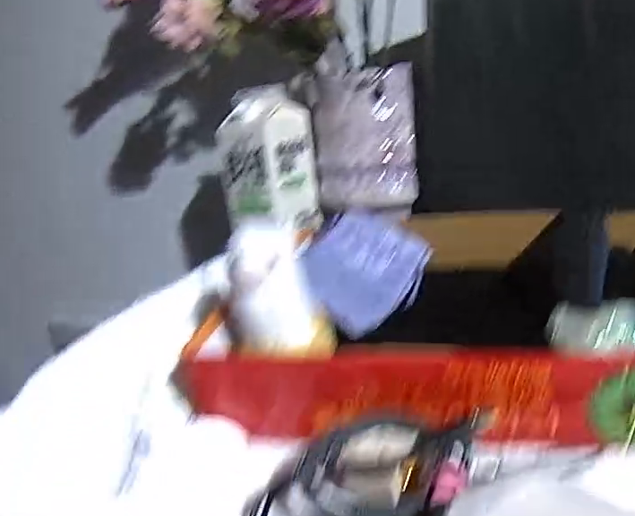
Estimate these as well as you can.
Input: is the surface at <43, 207> further away than 200 centimetres from cam
Options: Yes | No
Output: No
Input: is the surface at <200, 9> further away than 43 centimetres from cam
Options: Yes | No
Output: Yes
Input: is the surface at <5, 237> further away than 60 centimetres from cam
Options: Yes | No
Output: Yes
Input: is the surface at <68, 471> further away than 20 centimetres from cam
Options: Yes | No
Output: Yes
